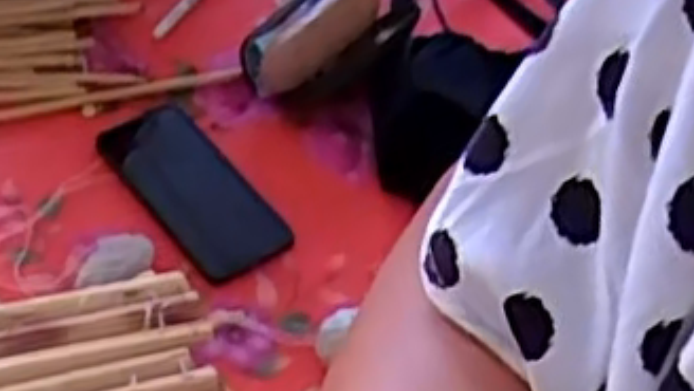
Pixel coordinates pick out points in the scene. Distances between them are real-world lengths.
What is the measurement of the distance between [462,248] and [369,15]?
74.0cm

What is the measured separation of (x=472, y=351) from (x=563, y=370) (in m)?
0.024

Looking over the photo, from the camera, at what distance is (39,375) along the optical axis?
13.20 inches

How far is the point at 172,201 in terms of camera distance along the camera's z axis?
3.076ft

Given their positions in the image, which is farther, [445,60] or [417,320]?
[445,60]

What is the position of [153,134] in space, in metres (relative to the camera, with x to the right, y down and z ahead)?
(-0.145, -0.046, 0.953)

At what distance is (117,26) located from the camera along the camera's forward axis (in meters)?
1.001

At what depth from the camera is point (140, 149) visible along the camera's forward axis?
944 millimetres

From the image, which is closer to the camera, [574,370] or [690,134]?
[690,134]

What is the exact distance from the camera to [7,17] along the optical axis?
97.7cm

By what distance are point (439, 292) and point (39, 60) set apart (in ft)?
2.217

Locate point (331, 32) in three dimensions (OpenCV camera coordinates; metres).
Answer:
(-0.013, -0.129, 1.020)

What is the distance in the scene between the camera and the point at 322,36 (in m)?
1.007

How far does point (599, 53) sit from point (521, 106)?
2.5 cm

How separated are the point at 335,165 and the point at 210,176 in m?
0.098

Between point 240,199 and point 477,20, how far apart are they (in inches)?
12.01

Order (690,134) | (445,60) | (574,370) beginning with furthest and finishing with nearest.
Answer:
(445,60) → (574,370) → (690,134)

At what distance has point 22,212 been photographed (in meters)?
0.887

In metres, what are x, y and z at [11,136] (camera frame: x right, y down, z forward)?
(-0.247, -0.044, 0.928)

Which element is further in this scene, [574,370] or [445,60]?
[445,60]

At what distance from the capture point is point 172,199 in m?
0.938

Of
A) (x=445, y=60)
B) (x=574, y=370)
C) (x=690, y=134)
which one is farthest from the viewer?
(x=445, y=60)

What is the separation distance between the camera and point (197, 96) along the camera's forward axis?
98.3 cm
